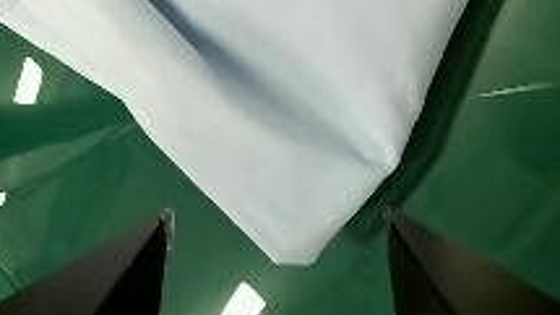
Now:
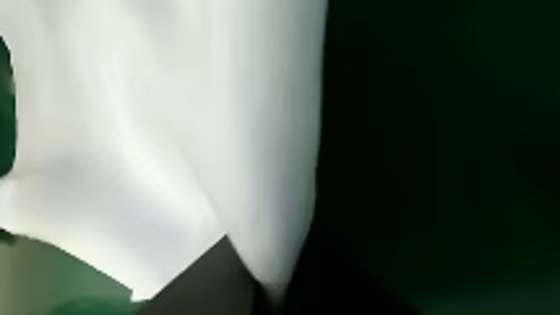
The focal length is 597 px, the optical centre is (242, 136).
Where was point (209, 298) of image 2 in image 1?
on the gripper
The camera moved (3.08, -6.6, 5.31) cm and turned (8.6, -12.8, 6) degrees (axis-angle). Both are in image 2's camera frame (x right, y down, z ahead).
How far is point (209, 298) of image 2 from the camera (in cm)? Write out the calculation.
In image 1: it moves with the camera, so can't triangulate
Estimated depth ≈ 11.2 cm
